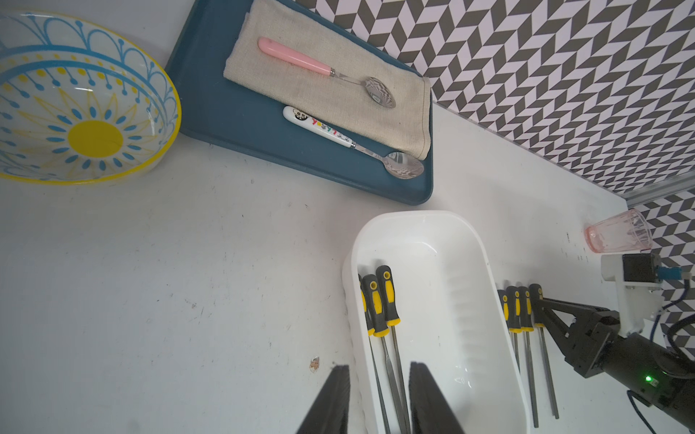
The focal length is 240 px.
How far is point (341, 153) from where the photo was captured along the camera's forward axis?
32.4 cm

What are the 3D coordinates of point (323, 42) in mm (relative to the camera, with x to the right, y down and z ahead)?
(-54, -244, 339)

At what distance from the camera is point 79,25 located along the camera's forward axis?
0.201 metres

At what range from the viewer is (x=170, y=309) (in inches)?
8.23

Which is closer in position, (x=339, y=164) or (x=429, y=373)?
(x=429, y=373)

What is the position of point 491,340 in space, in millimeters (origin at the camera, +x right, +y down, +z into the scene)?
(145, 118, 275)

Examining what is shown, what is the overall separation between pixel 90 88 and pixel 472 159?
51.0 cm

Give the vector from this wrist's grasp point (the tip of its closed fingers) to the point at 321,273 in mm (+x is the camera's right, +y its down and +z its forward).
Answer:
(-44, -3, 175)

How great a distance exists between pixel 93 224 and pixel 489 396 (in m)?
0.415

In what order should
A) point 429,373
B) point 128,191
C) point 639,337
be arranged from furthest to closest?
point 639,337 > point 128,191 > point 429,373

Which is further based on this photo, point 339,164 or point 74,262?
point 339,164

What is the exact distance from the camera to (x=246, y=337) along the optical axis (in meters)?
0.226

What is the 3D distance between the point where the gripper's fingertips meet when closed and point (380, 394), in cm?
20.0

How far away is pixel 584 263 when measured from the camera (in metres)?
0.515

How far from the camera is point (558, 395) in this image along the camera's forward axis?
368mm

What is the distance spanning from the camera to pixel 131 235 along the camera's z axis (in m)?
0.211

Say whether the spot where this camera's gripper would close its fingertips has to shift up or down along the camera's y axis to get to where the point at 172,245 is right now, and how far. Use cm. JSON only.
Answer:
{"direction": "up", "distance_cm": 3.6}

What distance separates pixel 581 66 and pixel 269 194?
19.92 inches

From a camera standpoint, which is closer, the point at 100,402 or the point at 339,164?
the point at 100,402

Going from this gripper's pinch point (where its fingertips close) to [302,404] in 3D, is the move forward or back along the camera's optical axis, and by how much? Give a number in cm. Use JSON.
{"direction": "forward", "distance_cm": 13.4}

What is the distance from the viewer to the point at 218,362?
0.698 ft

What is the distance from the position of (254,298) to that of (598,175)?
82.5 cm

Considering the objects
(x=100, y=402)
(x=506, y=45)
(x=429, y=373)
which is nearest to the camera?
(x=429, y=373)

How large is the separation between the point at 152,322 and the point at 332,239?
0.176 meters

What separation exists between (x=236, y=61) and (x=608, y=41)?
50.8cm

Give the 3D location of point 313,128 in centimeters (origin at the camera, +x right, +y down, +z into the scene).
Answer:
(-6.0, -11.7, 30.2)

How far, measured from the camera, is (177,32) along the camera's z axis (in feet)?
0.911
